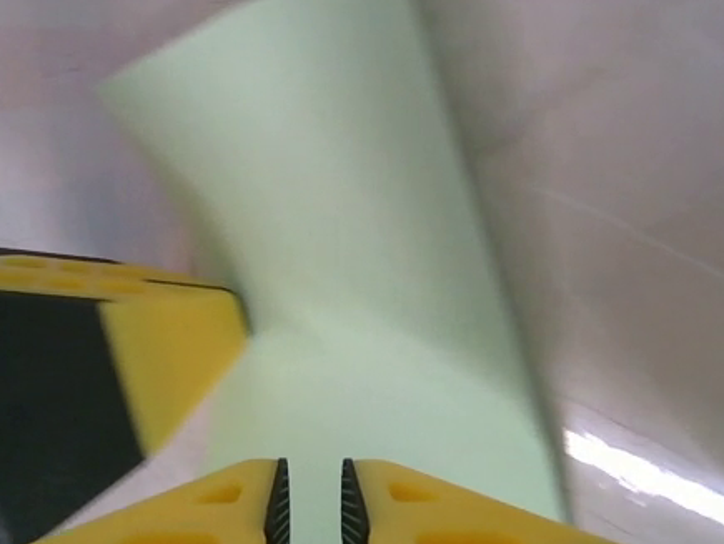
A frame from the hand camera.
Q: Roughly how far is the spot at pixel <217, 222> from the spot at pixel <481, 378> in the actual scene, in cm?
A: 7.8 centimeters.
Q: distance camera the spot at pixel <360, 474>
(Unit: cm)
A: 8.4 centimeters.
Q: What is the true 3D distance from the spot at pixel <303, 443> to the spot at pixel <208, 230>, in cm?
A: 5.8 centimeters.
